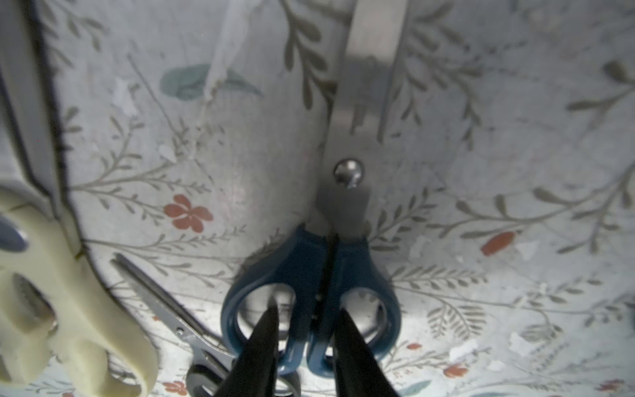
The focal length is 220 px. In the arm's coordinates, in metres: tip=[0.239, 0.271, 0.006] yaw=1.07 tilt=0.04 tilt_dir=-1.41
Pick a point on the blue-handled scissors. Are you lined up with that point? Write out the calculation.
Blue-handled scissors: at (325, 268)
Where the gripper would land: (309, 321)
Error right in the picture: about 0.005 m
Error up in the picture: about 0.030 m
Picture right, in the arm's axes = (cos(yaw), sin(yaw)) = (cos(1.07), sin(1.07)) = (0.480, 0.877)
Picture up, in the arm's axes = (-sin(yaw), cos(yaw)) = (-0.877, 0.480)
Move = error right * picture right + error up * picture up = 0.005 * (0.480, 0.877) + 0.030 * (-0.877, 0.480) = (-0.024, 0.019) m
Goal = tip + move = (0.239, 0.271) + (-0.024, 0.019) = (0.215, 0.290) m
Distance to move = sqrt((-0.024)^2 + 0.019^2) = 0.031 m
Lined up (within 0.02 m)? 0.031 >= 0.02, so no
